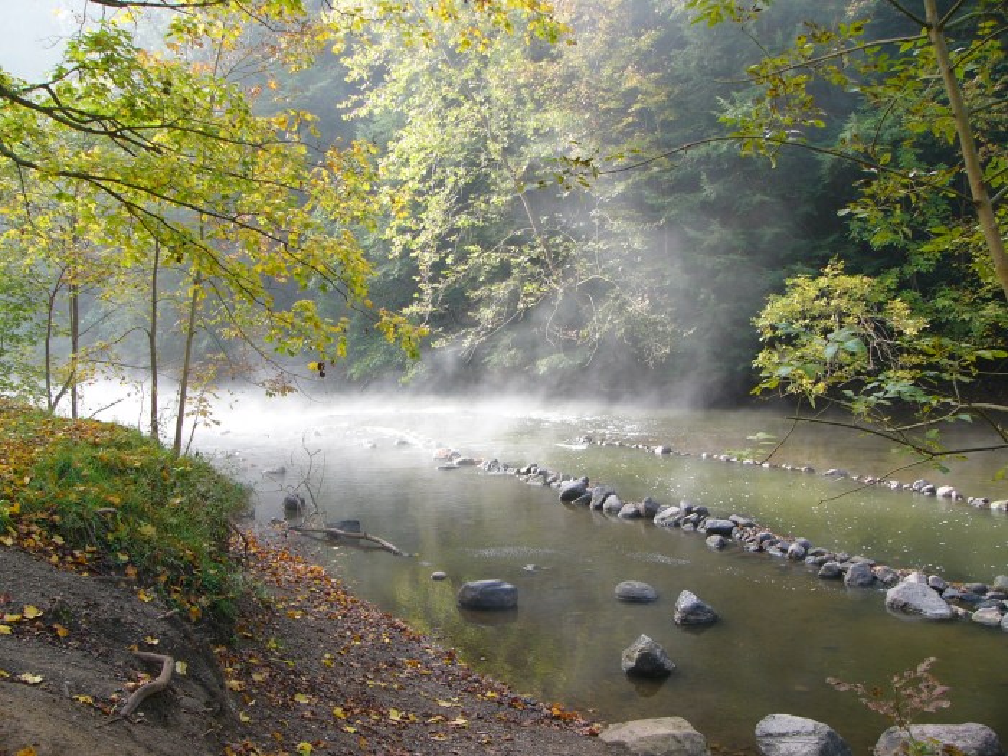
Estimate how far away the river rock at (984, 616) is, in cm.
716.8
